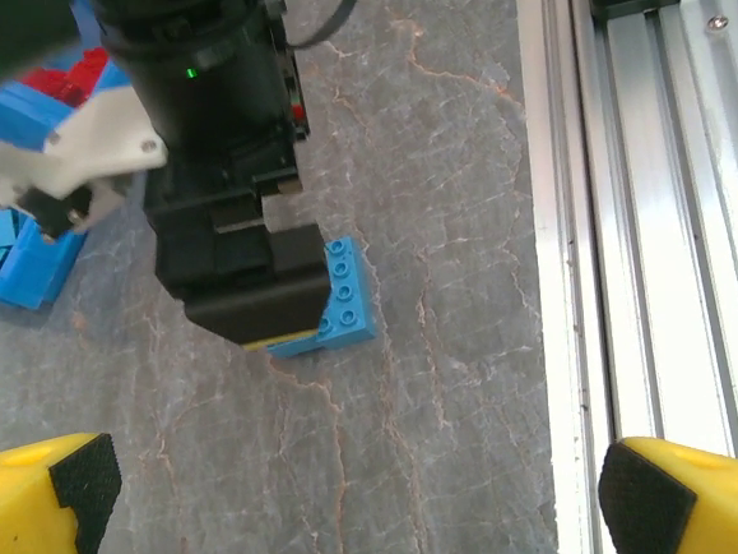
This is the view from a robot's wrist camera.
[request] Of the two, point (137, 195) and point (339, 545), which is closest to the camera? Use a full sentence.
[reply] Depth-wise, of point (137, 195) and point (339, 545), the nearer is point (339, 545).
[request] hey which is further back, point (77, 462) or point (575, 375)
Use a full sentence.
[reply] Comparing point (77, 462) with point (575, 375), the object at greater depth is point (575, 375).
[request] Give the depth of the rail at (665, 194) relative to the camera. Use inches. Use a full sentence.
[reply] Along the camera's viewing axis, the rail at (665, 194) is 11.0 inches out.
